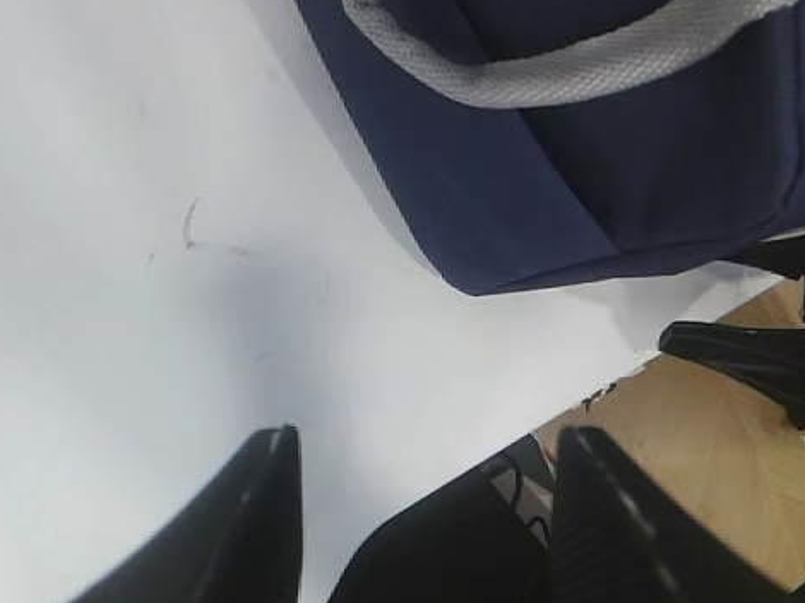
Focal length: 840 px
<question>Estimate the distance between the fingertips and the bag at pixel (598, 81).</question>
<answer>Around 5.7 in, I'd say.</answer>
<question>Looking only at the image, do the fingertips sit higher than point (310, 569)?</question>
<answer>Yes.</answer>
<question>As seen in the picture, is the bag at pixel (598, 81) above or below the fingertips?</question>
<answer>In the picture, the bag at pixel (598, 81) is above the fingertips.</answer>
